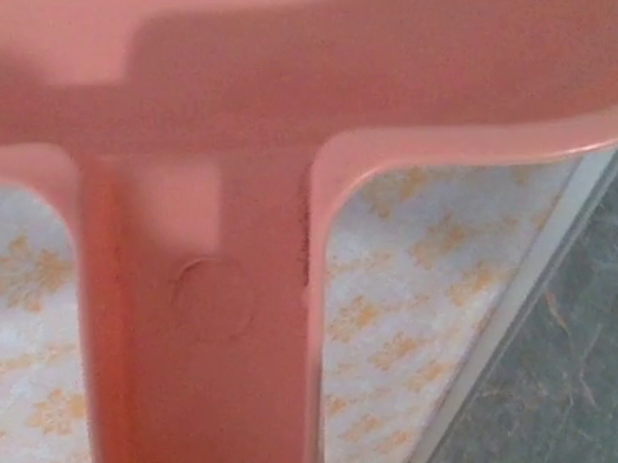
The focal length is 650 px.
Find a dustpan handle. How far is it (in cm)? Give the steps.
Position in the image: (202, 267)
Opposite edges: (93, 450), (317, 436)
Apparent span = sqrt((317 - 93)**2 + (450 - 436)**2) = 224 px
Actual span ~ 2.4 cm
Depth = focal length * actual span / apparent span = 650 * 2.4 / 224 = 7.0 cm
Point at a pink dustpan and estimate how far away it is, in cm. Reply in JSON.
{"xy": [195, 87], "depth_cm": 10.0}
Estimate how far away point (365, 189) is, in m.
0.428
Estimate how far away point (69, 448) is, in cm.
51.3
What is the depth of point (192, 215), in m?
0.072
